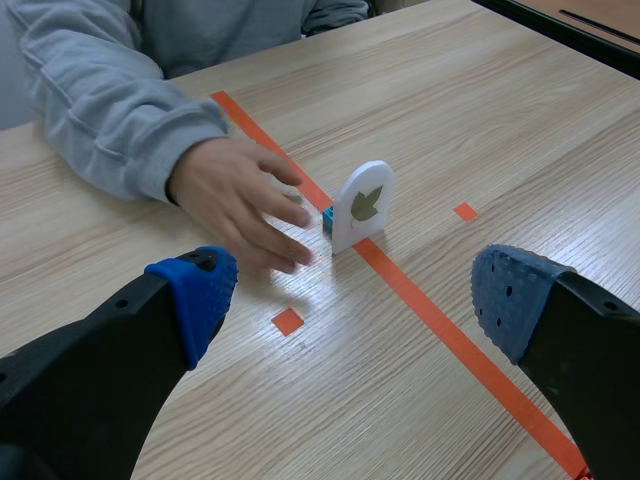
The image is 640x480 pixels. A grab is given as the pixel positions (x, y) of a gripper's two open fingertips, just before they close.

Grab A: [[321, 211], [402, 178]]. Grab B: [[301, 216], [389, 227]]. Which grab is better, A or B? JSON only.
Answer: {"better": "A", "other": "misses"}

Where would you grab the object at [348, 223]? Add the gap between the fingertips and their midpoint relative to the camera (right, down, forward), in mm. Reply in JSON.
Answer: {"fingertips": [[316, 212], [409, 180]], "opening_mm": 90, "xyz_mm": [35, -43, 331]}

